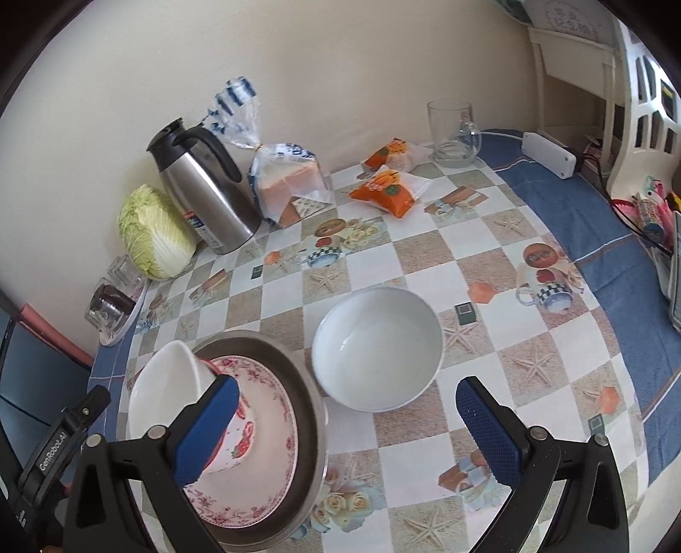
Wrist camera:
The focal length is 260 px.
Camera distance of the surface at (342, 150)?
0.480 meters.
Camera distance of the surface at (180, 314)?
0.421 meters.
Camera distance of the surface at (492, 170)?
0.361 meters.
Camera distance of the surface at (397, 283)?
0.303 meters.
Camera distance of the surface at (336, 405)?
0.247 meters.
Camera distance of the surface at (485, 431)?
0.075 meters.
